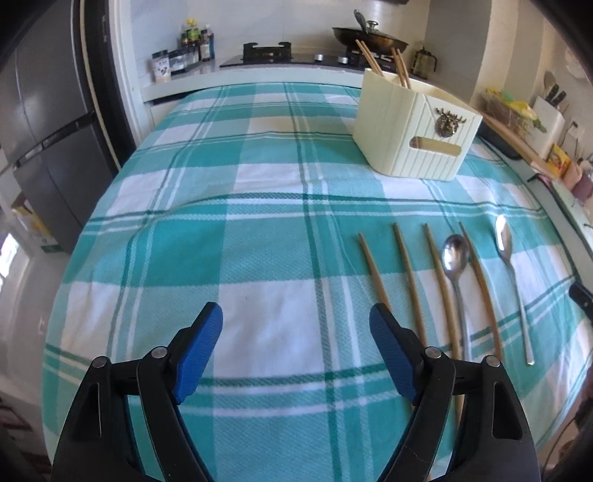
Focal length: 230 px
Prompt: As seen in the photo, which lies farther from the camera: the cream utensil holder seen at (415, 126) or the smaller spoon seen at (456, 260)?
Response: It would be the cream utensil holder.

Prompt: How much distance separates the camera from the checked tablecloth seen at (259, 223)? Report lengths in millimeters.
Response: The camera is 216 millimeters from the checked tablecloth seen at (259, 223).

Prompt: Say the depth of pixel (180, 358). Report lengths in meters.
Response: I'd say 0.067 meters.

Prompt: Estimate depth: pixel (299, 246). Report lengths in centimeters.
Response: 20.2 centimeters or so.

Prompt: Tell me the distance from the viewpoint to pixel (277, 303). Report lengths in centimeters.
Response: Estimated at 16.9 centimeters.

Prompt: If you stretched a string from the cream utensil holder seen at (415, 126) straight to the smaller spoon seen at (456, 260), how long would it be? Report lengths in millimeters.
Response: Around 159 millimeters.

